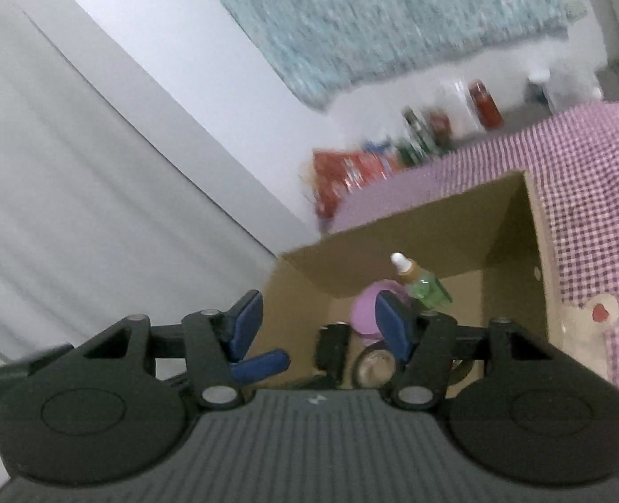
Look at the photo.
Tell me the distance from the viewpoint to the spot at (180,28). Roughly 104.8 centimeters.
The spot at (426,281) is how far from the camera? Roughly 32.3 centimeters.
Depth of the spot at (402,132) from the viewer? Roughly 146.0 centimeters.
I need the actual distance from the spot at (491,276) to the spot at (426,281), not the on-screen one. Roughly 8.4 centimeters.
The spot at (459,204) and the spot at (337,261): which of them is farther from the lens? The spot at (337,261).
